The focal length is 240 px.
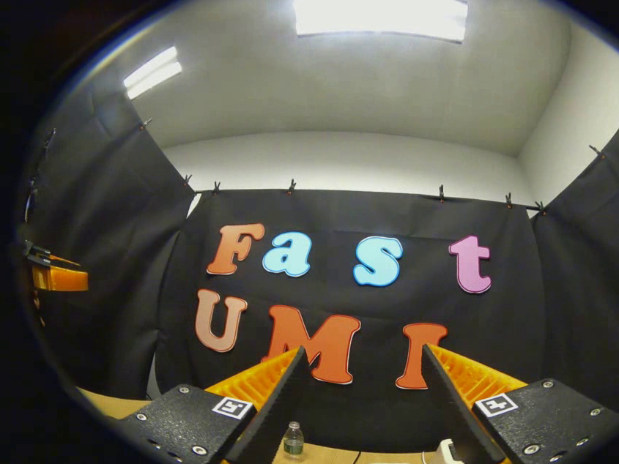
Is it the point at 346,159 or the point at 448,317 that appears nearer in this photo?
the point at 448,317

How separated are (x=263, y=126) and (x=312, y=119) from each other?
561mm

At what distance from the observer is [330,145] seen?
2078mm

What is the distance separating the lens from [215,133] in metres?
2.53

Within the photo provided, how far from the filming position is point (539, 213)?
28.32 inches

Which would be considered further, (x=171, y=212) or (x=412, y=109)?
(x=412, y=109)

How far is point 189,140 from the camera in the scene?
2675 mm

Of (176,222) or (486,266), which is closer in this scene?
(486,266)

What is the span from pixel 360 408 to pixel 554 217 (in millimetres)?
1139

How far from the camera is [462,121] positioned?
156.6cm

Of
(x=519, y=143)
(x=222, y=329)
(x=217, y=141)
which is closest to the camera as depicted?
(x=222, y=329)

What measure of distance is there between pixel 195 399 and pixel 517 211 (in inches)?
46.21

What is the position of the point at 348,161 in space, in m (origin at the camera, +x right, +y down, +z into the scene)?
(0.298, -0.672, 1.911)

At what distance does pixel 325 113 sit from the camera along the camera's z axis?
2.02 m

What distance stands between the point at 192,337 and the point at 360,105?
7.194 ft

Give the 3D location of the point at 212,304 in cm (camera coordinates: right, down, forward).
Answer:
(-39.8, 30.4, 86.9)

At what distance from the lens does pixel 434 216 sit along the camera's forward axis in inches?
32.14

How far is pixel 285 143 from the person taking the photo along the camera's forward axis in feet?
7.33

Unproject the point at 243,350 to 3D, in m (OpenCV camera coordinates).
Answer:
(-0.255, 0.458, 0.735)

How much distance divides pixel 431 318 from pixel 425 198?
0.53m

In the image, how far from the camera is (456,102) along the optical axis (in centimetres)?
141.8

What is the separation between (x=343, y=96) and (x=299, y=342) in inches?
81.41

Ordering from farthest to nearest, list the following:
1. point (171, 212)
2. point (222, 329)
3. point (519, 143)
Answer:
1. point (519, 143)
2. point (171, 212)
3. point (222, 329)
